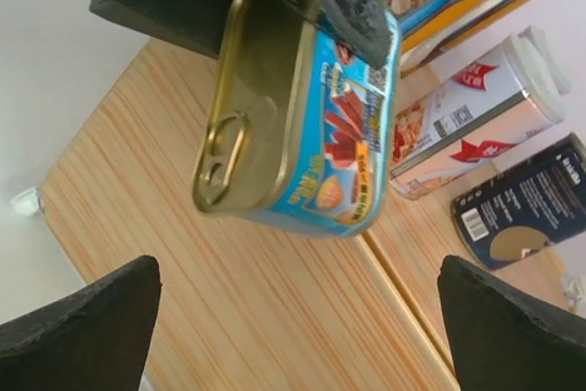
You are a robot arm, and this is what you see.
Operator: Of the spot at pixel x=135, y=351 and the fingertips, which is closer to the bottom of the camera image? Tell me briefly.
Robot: The spot at pixel x=135, y=351 is nearer the bottom of the camera image than the fingertips.
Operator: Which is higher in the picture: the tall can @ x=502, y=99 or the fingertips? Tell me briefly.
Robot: The tall can @ x=502, y=99 is higher in the picture.
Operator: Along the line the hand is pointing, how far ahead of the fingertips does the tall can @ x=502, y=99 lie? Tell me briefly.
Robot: The along-axis distance from the fingertips to the tall can @ x=502, y=99 works out to 16.3 cm.
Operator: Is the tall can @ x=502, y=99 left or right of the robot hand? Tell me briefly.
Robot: From the hand's current position, the tall can @ x=502, y=99 is to the right.
